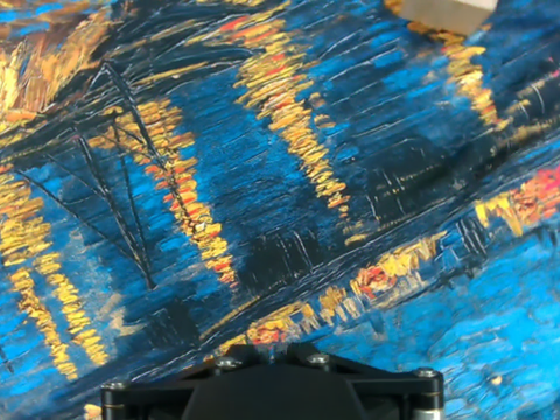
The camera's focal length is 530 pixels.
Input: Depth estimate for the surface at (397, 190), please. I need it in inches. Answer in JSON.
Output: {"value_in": 17.1}
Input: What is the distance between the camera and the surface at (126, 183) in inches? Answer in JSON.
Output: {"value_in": 17.5}
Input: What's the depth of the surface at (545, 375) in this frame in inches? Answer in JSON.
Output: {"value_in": 17.2}
